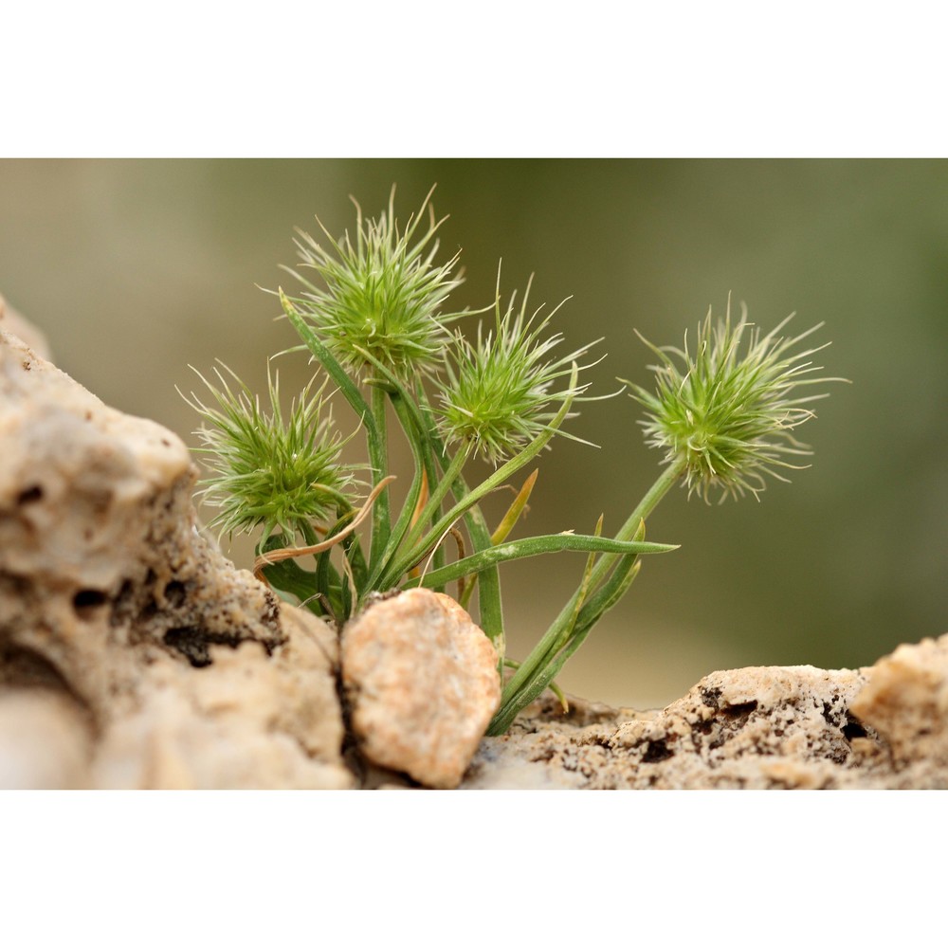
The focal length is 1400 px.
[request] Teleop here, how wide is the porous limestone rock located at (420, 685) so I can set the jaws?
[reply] roughly 1 cm
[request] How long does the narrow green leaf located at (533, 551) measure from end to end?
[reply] roughly 2 cm
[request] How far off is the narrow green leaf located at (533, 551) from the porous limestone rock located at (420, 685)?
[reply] roughly 2 cm
